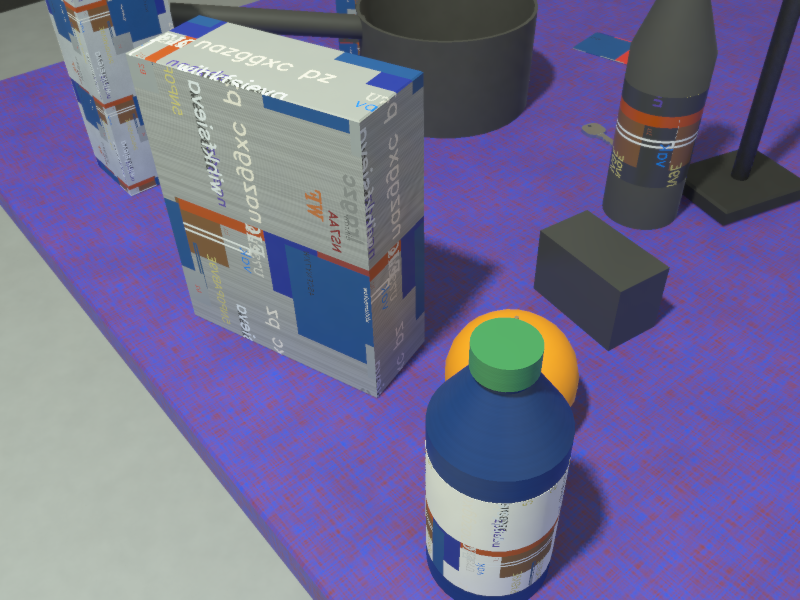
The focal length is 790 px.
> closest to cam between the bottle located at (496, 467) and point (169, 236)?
The bottle located at (496, 467), it seems.
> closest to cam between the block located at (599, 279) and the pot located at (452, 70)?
The block, it seems.
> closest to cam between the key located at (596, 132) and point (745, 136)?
Point (745, 136), it seems.
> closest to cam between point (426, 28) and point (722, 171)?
Point (722, 171), it seems.
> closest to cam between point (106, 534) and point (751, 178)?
Point (751, 178), it seems.
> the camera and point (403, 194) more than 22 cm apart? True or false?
True
